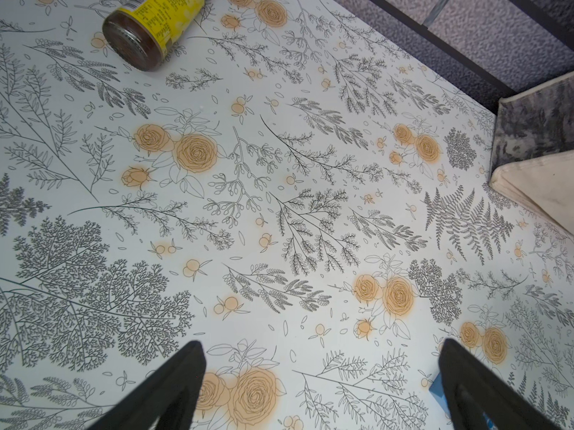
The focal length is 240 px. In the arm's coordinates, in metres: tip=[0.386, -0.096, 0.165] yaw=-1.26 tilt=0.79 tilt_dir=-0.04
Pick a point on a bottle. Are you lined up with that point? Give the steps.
Bottle: at (143, 27)
Where the gripper would land, going straight down: (267, 310)
Error right in the image ≈ -0.124 m
Error up in the image ≈ 0.225 m
Image right, in the arm's axes = (cos(yaw), sin(yaw)) = (cos(-1.26), sin(-1.26)) = (0.306, -0.952)
Image up, in the arm's axes = (-sin(yaw), cos(yaw)) = (0.952, 0.306)
Move = error right · image right + error up · image up = -0.124 · (0.306, -0.952) + 0.225 · (0.952, 0.306) = (0.176, 0.187) m
Goal = tip + move = (0.386, -0.096) + (0.176, 0.187) = (0.562, 0.091) m
Length of the move = √(0.176² + 0.187²) = 0.257 m
Lined up (within 0.02 m)? 0.257 ≥ 0.02, so no
